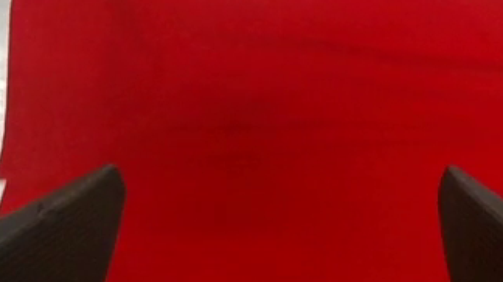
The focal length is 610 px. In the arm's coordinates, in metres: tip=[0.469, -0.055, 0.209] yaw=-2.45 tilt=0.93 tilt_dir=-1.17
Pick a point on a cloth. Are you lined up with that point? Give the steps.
Cloth: at (281, 93)
Where the gripper would land if lowered vertically: (164, 135)
Offset right in the picture ≈ 0.066 m
Offset up in the picture ≈ 0.023 m
Picture right, in the arm's axes = (cos(yaw), sin(yaw)) = (cos(-2.45), sin(-2.45)) = (-0.770, -0.638)
Picture up, in the arm's axes = (-sin(yaw), cos(yaw)) = (0.638, -0.770)
Move = offset right * picture right + offset up * picture up = 0.066 * (-0.770, -0.638) + 0.023 * (0.638, -0.770) = (-0.036, -0.060) m
Target = tip + move = (0.469, -0.055) + (-0.036, -0.060) = (0.433, -0.115) m
Distance to move = sqrt((-0.036)^2 + (-0.060)^2) = 0.070 m
Lined up (within 0.02 m)? 0.070 >= 0.02, so no
